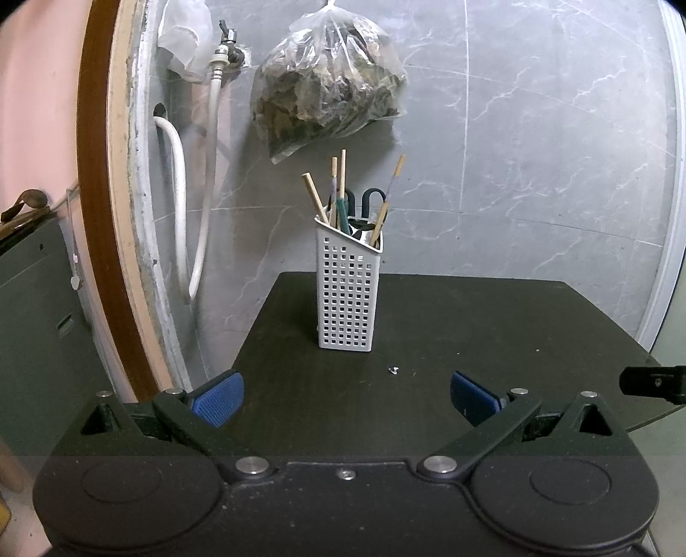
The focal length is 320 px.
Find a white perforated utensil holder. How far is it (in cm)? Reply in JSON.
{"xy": [348, 264], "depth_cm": 36.9}
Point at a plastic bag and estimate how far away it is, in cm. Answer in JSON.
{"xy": [334, 76], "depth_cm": 39.9}
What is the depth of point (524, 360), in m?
0.405
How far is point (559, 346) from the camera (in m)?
0.433
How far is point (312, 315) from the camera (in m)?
0.507
